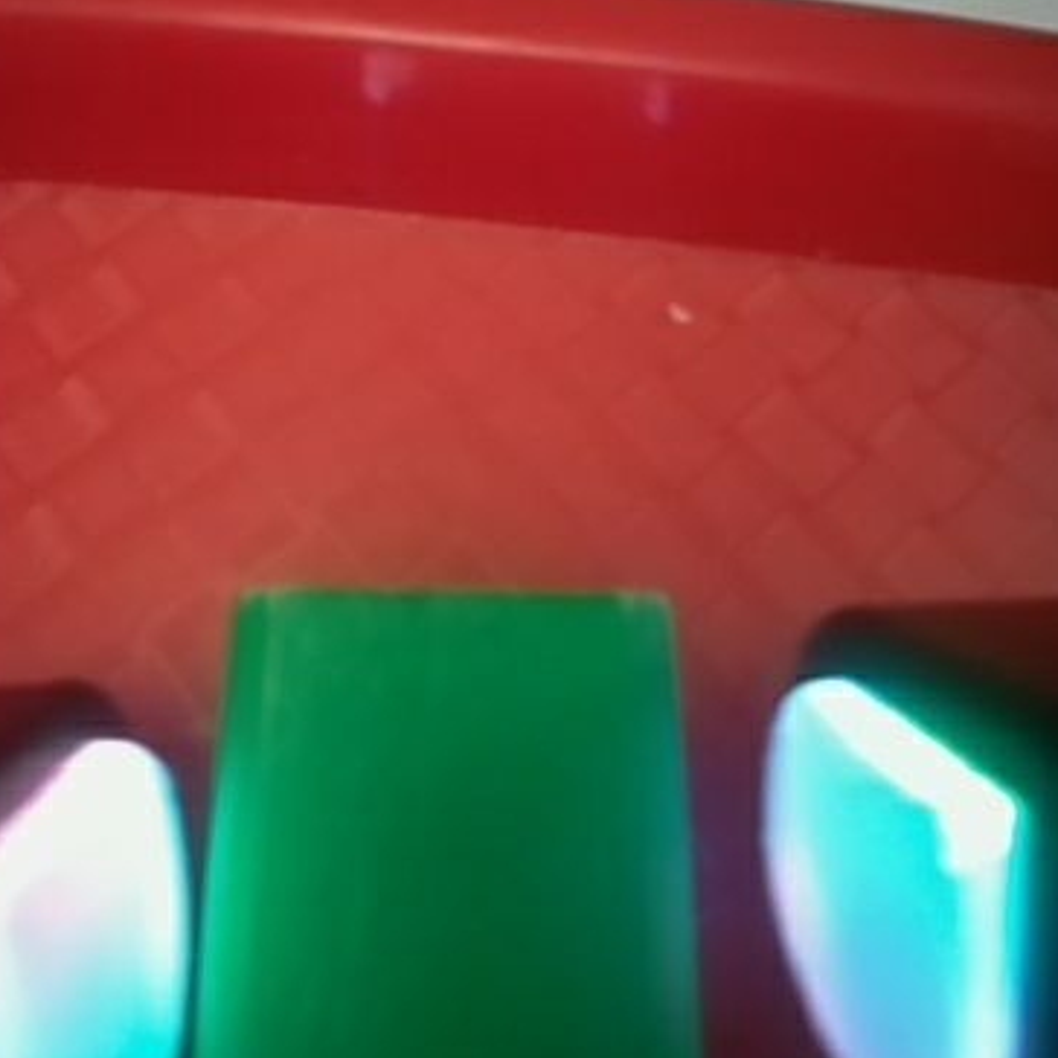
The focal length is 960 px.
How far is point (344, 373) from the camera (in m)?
0.084
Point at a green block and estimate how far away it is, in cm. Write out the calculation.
Position in the image: (449, 905)
Edge pixels: (210, 841), (687, 841)
Span in pixels = 687 - 210 = 477 px
Physical span: about 3.0 cm
Depth = focal length * physical span / span in pixels = 960 * 3.0 / 477 = 6.0 cm
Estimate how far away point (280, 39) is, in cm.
7.9
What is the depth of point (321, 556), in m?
0.078
